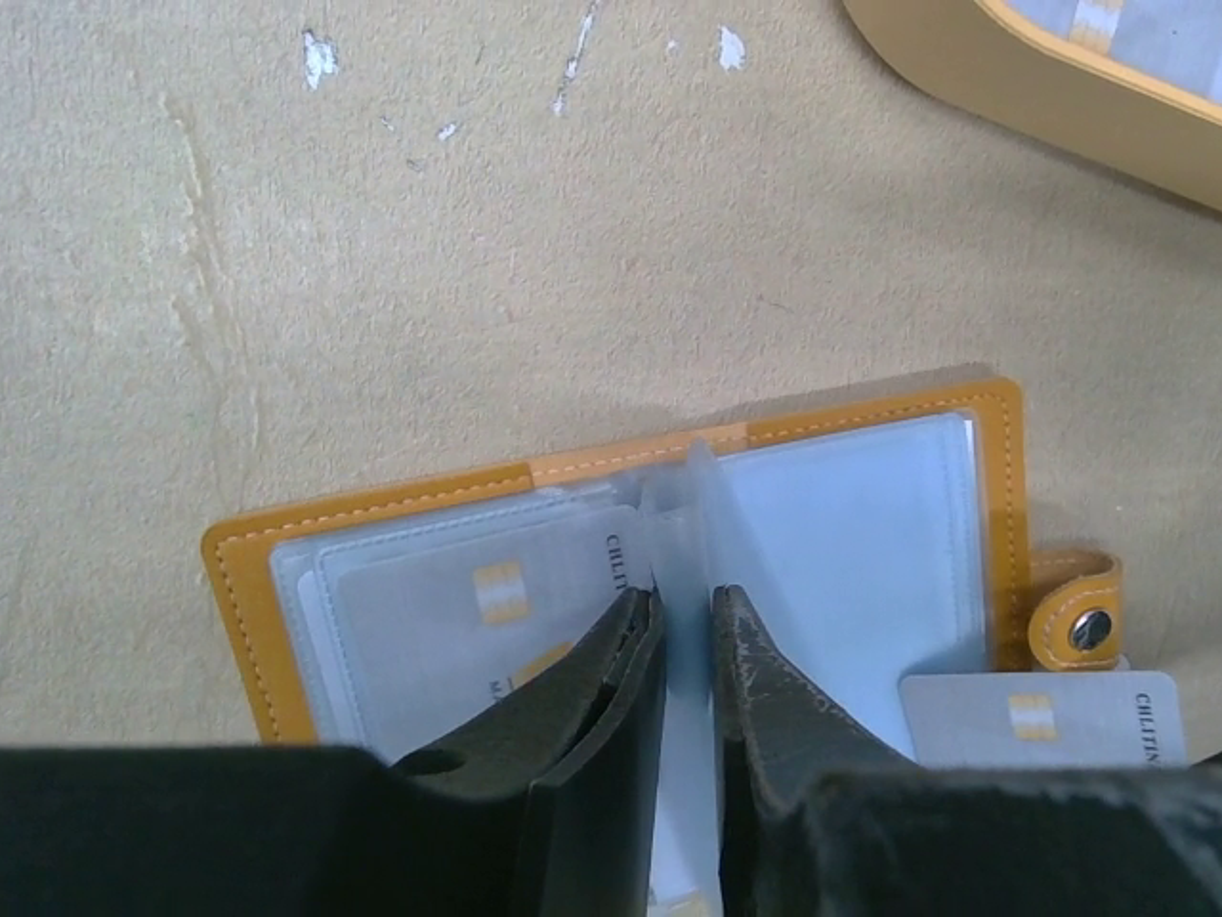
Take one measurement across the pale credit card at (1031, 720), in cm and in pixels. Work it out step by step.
Physical size ≈ 5.2 cm
Edge pixels: (910, 722), (1181, 718)
Apparent size = sqrt((1181 - 910)^2 + (722 - 718)^2) = 271 px
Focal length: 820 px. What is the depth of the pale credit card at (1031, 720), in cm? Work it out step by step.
Depth = focal length * physical size / apparent size = 820 * 5.2 / 271 = 15.7 cm
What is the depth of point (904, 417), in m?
0.17
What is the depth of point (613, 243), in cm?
15.3
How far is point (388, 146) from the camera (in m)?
0.14
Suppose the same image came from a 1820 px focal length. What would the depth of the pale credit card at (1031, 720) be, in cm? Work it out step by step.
Depth = focal length * physical size / apparent size = 1820 * 5.2 / 271 = 34.9 cm
